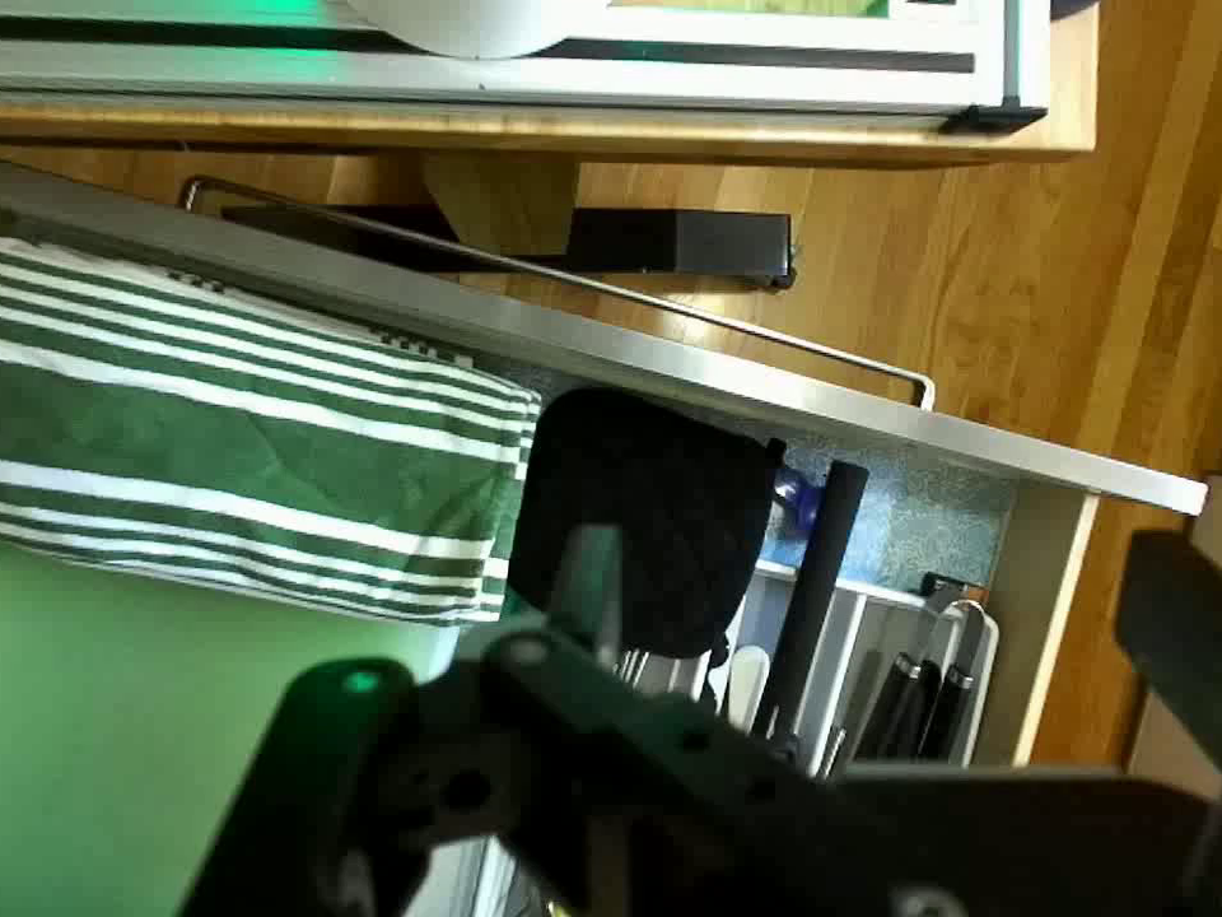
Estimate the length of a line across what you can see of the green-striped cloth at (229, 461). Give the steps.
True size: about 17.3 cm
Opposite edges: (206, 583), (262, 298)
Size in pixels = sqrt((262 - 206)^2 + (583 - 298)^2) = 290 px
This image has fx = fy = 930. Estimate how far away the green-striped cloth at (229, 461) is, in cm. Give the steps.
Distance = focal length * true size / size in pixels = 930 * 17.3 / 290 = 55.5 cm
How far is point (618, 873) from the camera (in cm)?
9.9
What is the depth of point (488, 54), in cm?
43.9
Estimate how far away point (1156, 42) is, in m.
1.308
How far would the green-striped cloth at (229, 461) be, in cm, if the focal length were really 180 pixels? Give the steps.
Distance = focal length * true size / size in pixels = 180 * 17.3 / 290 = 10.7 cm
